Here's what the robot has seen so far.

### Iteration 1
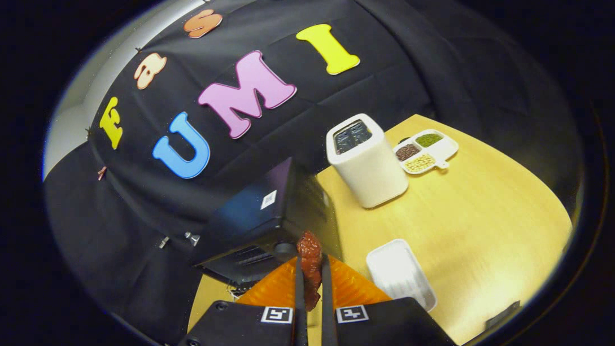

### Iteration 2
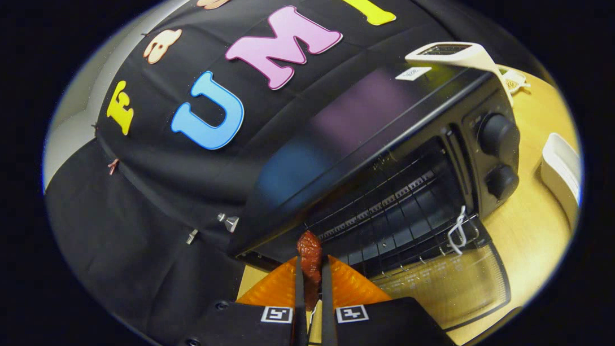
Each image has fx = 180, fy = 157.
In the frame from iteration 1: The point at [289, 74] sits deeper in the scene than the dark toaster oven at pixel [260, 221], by 38.4 centimeters.
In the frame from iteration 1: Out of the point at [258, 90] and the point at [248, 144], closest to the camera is the point at [258, 90].

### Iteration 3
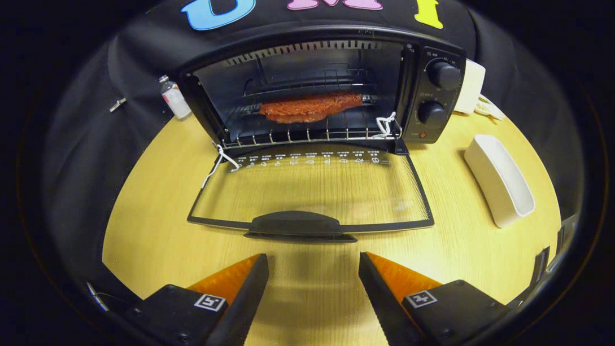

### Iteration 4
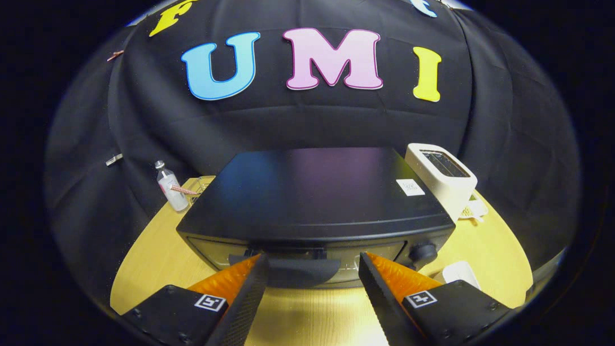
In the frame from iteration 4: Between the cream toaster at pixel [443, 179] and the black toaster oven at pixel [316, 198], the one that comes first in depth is the black toaster oven.
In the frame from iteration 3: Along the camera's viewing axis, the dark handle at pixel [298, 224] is 18.6 centimeters out.
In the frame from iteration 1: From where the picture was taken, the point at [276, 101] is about 70.3 centimeters away.
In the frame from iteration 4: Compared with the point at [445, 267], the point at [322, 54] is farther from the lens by 37.2 centimeters.
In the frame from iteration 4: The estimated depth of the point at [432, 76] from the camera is 59.8 centimeters.
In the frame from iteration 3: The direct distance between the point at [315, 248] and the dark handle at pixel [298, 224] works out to 3.6 centimeters.
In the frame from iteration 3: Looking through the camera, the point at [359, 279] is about 15.0 centimeters away.
